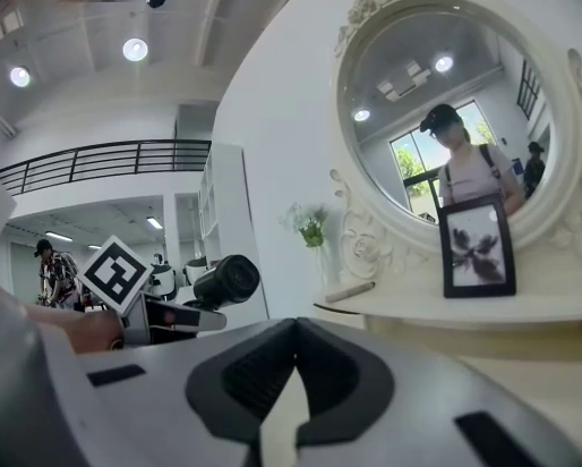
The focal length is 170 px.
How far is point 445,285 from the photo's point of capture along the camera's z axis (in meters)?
0.206

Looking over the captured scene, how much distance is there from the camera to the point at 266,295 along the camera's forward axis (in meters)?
1.192

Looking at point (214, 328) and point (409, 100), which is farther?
point (409, 100)

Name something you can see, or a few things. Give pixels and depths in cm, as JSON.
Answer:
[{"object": "hair dryer", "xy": [225, 280], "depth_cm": 21.4}]

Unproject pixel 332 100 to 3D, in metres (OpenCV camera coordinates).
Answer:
(0.117, -0.383, 0.406)

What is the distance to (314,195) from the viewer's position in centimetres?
59.5

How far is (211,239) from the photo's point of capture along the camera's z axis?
1.717 metres

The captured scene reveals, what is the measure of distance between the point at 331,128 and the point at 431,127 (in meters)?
0.260

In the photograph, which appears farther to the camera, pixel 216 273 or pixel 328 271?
pixel 328 271

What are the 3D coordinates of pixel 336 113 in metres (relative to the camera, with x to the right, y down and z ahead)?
(0.125, -0.329, 0.401)

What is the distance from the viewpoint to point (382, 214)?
340 millimetres

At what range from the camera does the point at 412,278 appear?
30.1cm

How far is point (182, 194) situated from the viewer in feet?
9.667

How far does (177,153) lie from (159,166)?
470mm

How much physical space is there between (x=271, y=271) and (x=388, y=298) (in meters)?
0.834

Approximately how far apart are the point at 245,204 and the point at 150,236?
4093mm

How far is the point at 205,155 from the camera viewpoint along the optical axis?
3377 millimetres
